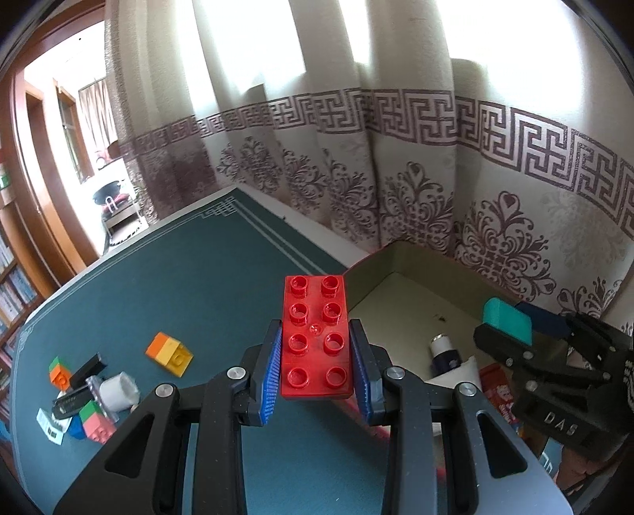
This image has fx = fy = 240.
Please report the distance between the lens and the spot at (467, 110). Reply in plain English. The spot at (467, 110) sits 15.3 centimetres from the camera.
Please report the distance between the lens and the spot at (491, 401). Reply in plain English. The spot at (491, 401) sits 14.2 centimetres from the camera.
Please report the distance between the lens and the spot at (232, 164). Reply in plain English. The spot at (232, 164) sits 56.1 centimetres from the camera.
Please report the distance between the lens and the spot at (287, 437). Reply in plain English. The spot at (287, 437) sits 17.4 centimetres from the camera.
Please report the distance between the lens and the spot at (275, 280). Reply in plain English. The spot at (275, 280) sits 32.0 centimetres from the camera.
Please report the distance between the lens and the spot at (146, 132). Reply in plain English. The spot at (146, 132) sits 38.8 centimetres from the camera.
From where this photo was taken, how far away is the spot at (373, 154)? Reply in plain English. The distance between the lens and the spot at (373, 154) is 24.7 centimetres.
